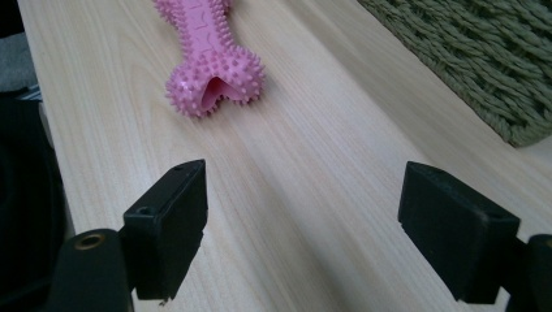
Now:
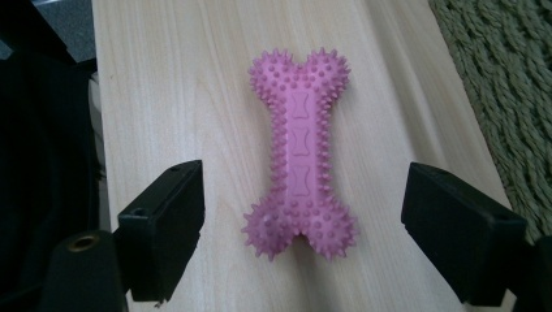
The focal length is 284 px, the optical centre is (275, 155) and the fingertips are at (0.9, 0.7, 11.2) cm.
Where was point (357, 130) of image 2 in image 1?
[255, 24]
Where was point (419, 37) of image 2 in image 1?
out of view
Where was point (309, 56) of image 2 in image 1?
out of view
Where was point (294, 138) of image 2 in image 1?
[193, 19]
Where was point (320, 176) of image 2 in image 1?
[220, 34]
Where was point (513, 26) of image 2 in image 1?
out of view
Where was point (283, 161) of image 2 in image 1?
[188, 37]
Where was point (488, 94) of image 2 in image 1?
out of view
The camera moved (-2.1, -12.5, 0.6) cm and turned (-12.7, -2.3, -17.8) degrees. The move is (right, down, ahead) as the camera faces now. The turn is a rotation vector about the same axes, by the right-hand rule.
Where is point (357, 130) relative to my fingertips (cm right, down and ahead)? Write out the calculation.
Same point in image 1: (255, 24)
Lens distortion: small
With the camera's turn undone = (255, 24) rotated by (12.7, 2.3, 17.8) degrees = (322, -60)
Parallax in y = -60 − 130 = -190 px
Pixels from centre = -60 − 155 = -215 px
Depth = (focal length × move down − pixels from centre × move ahead) / parallax = (284 × (-12.5) − (-215) × 0.6) / (-190) = (-3550 − (-129)) / (-190) = -3421 / (-190) = 18.0 cm
Right of the camera = (x − centre x) × depth / focal length = (357 − 275) × 18.0 / 284 = 5.2 cm
Down from the camera = (y − centre y) × depth / focal length = (130 − 155) × 18.0 / 284 = -1.6 cm
From the fingertips = (right, down, depth) − fingertips = (5.2, -1.6, 18.0) − (0.9, 0.7, 11.2) = (4.3, -2.3, 6.8) cm
Between the fingers? no
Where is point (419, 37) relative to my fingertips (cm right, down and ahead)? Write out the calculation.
Same point in image 1: out of view, so can't triangulate
Depth ≈ 19.0 cm
Right of the camera ≈ 9.8 cm
Down from the camera ≈ -8.0 cm
From the fingertips = (right, down, depth) − fingertips = (9.8, -8.0, 19.0) − (0.9, 0.7, 11.2) = (8.9, -8.7, 7.8) cm
Between the fingers? no
